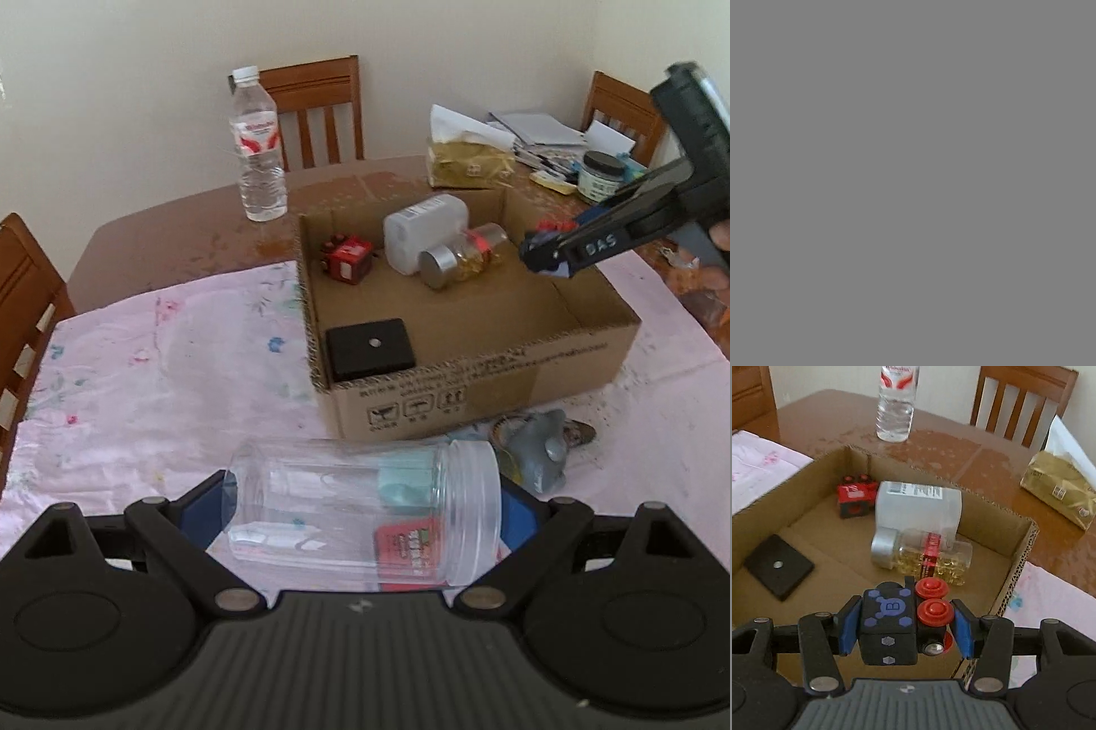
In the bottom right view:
The camera is separated from point (x=1043, y=437) by 39 inches.
The black toy cube at (x=889, y=619) appears at a camera distance of 5 inches.
Looking at the cardboard box at (x=1017, y=567) and point (x=1067, y=661), what sits nearer the lens is point (x=1067, y=661).
Of point (x=970, y=399) and point (x=988, y=604), the camera is farther from point (x=970, y=399).
Ranking point (x=741, y=548) and point (x=990, y=647) by depth, the farther comes out as point (x=741, y=548).
